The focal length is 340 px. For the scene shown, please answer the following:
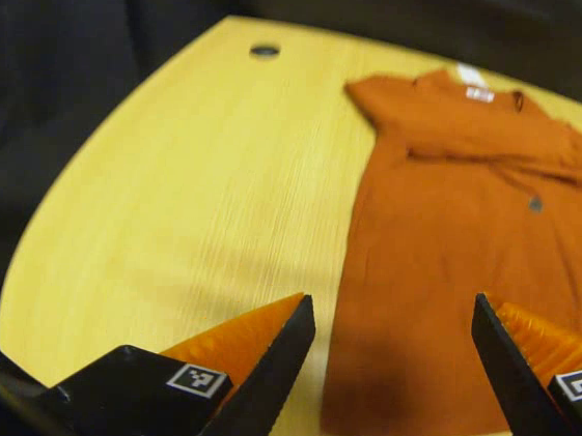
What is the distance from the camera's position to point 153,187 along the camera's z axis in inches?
11.71

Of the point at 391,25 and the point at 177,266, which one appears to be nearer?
the point at 177,266

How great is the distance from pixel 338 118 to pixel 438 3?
13.67 inches

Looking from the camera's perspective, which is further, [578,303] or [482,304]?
[578,303]

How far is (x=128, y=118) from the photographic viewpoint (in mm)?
352

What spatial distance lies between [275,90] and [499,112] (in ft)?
1.031

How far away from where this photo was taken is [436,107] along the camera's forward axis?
0.362 meters

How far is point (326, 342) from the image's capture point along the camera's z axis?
0.227 metres

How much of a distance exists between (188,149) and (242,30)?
0.372m

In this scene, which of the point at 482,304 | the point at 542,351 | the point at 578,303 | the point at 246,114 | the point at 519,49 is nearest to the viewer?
the point at 542,351

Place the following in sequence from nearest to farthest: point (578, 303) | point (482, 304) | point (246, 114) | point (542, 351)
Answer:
point (542, 351) < point (482, 304) < point (578, 303) < point (246, 114)

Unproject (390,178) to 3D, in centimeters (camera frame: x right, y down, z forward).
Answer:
(9.8, -4.4, 31.3)

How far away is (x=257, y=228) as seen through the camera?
0.930ft

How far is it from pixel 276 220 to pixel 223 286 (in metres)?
0.081

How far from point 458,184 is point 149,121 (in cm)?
35.6

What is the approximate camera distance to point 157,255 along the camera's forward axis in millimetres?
258

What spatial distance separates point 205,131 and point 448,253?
11.21 inches

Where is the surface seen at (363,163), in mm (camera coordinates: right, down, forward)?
(75, -65, 336)

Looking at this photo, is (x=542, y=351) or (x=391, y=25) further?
(x=391, y=25)

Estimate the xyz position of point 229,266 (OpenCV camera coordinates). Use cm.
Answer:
(-5.0, 4.4, 26.1)

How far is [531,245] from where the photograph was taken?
26.3 centimetres

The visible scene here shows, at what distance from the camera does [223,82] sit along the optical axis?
414 mm

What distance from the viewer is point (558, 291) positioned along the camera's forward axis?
231 mm
